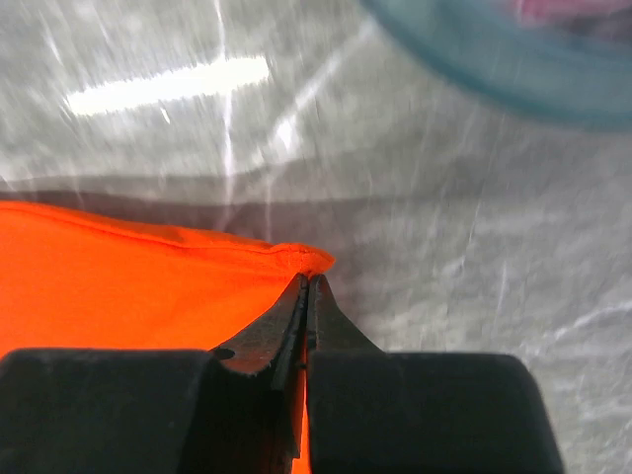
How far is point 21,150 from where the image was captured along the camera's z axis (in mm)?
188

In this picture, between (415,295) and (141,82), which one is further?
(415,295)

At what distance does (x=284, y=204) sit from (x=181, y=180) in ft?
0.170

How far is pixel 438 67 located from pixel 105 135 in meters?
0.154

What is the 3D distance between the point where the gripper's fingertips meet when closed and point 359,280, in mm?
60

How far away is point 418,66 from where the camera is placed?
0.159m

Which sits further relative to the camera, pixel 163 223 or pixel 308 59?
pixel 163 223

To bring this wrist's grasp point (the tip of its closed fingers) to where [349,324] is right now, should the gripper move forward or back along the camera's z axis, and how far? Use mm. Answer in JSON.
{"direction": "back", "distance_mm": 54}

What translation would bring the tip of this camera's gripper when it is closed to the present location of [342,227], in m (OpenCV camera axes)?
(0.014, -0.022, 0.043)

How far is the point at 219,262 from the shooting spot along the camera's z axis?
0.628ft

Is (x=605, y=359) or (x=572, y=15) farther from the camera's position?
(x=605, y=359)

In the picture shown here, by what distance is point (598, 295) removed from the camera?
197 millimetres

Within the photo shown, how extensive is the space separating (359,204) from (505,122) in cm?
7.2

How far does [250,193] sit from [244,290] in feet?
0.165

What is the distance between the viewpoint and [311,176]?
0.182 m

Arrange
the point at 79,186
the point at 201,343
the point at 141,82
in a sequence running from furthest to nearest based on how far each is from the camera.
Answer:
the point at 201,343 > the point at 79,186 > the point at 141,82

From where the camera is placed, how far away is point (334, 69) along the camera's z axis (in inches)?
6.39

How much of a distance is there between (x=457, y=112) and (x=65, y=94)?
0.175 m

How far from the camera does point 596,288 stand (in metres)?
0.195

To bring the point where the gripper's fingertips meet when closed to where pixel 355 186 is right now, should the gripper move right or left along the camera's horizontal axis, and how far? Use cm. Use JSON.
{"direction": "right", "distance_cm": 2.0}

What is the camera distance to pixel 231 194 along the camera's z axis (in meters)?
0.189

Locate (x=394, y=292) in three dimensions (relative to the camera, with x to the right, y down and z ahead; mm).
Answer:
(37, 30, 205)

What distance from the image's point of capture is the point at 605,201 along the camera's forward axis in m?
0.177

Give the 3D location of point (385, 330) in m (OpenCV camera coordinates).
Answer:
(0.034, 0.053, 0.215)

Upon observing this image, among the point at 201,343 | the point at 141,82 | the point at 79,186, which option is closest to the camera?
the point at 141,82

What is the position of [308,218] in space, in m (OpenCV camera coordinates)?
(-0.007, -0.008, 0.191)

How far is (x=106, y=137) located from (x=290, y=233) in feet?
0.322
